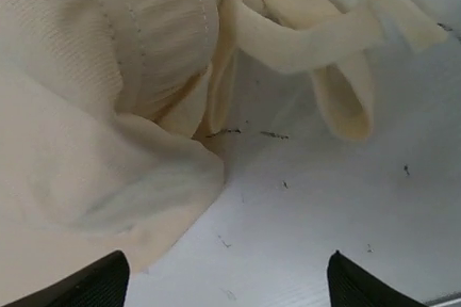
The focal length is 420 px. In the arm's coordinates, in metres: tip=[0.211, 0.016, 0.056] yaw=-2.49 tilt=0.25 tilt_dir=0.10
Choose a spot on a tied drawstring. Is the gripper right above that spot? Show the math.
Tied drawstring: at (311, 37)
Where the gripper would land: (254, 174)
Gap right in the picture ≈ 0.019 m
Gap up in the picture ≈ 0.070 m
Picture right, in the arm's axes = (cos(yaw), sin(yaw)) = (cos(-2.49), sin(-2.49)) = (-0.795, -0.606)
Picture up, in the arm's axes = (-sin(yaw), cos(yaw)) = (0.606, -0.795)
Move = gap right × picture right + gap up × picture up = 0.019 × (-0.795, -0.606) + 0.070 × (0.606, -0.795) = (0.027, -0.067) m
Goal = tip + move = (0.211, 0.016) + (0.027, -0.067) = (0.238, -0.051) m
Distance to move = √(0.027² + (-0.067)²) = 0.072 m
Lined up (within 0.02 m)? 0.072 ≥ 0.02, so no
